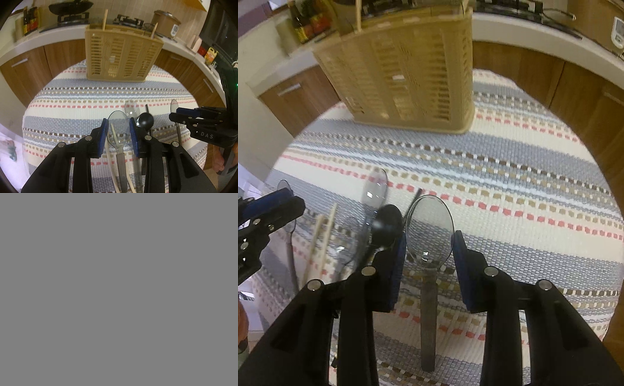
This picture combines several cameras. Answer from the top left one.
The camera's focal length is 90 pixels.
camera distance the black stick seen at 146,107 minus the point at 89,132: 5.9 cm
lens-to-black spoon seen at 146,120 distance: 19.4 cm
depth reading for the striped woven mat seen at 74,103: 20.1 cm
Euclidean distance the point at 89,132 to the striped woven mat seen at 74,103: 7.9 cm
